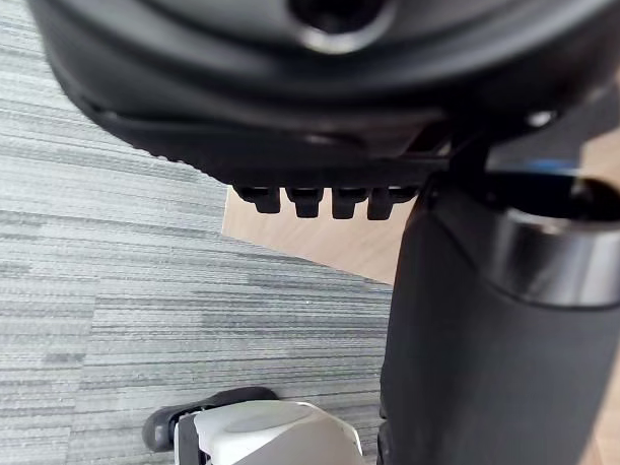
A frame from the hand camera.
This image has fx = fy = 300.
From the viewpoint, the point at (406, 187) is farther than the point at (608, 333) by approximately thirty-nine millimetres.
The segment joining the point at (174, 12) and the point at (137, 247) has a length of five hundred fifty-seven millimetres.
In this image, the depth of the point at (137, 247) is roughly five hundred twenty-one millimetres.
The range from the camera to the point at (174, 12) is thirty-eight millimetres.
The range from the camera to the point at (324, 407) is five hundred sixteen millimetres.
Depth comparison of the point at (202, 158) and the point at (117, 445): the farther is the point at (117, 445).
